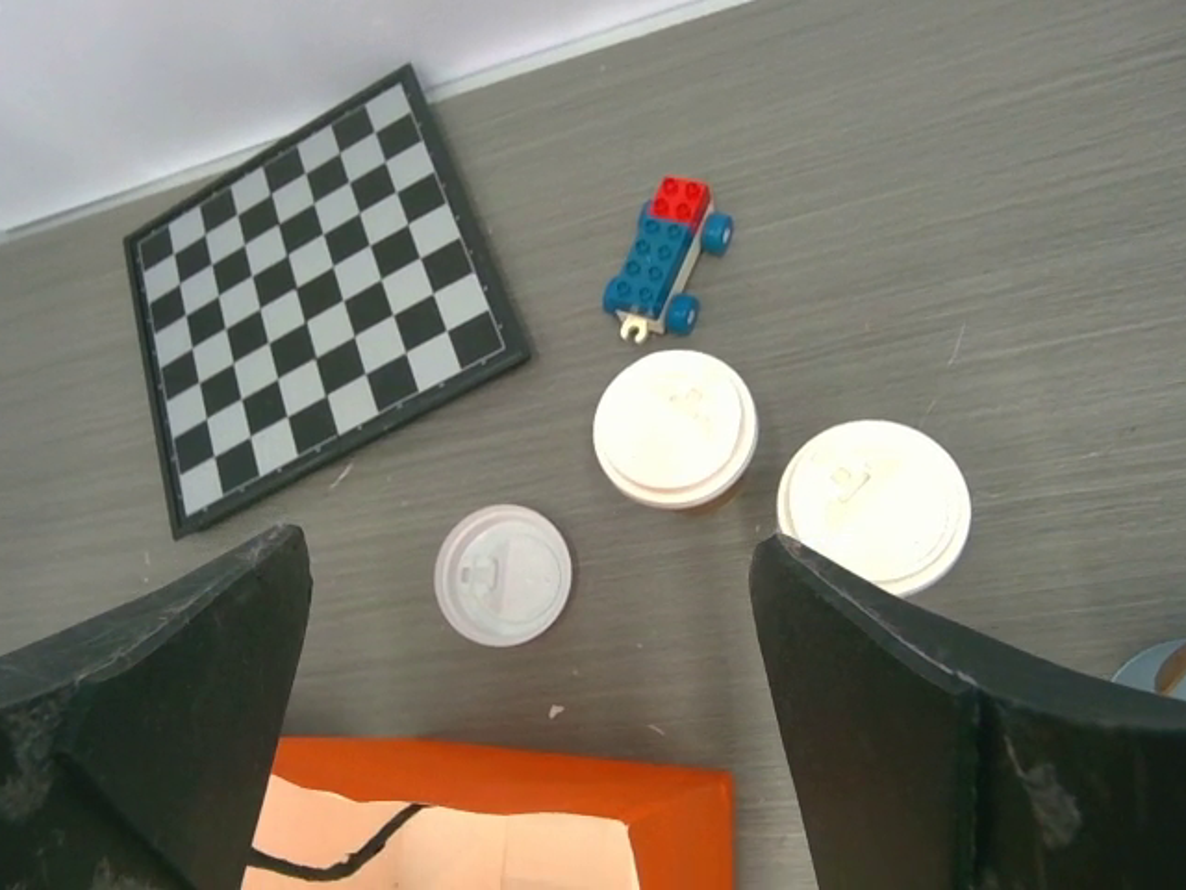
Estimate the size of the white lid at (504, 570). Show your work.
Real size ≈ 9.2 cm
Opposite edges: (504, 505), (504, 646)
Apparent size = 646 - 505 = 141 px
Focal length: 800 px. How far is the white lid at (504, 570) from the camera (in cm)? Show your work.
Depth = focal length × real size / apparent size = 800 × 9.2 / 141 = 52.2 cm
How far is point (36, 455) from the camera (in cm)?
72.9
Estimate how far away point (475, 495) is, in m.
0.570
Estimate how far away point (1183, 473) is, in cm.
43.4
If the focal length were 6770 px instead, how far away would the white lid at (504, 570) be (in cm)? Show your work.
Depth = focal length × real size / apparent size = 6770 × 9.2 / 141 = 441.7 cm
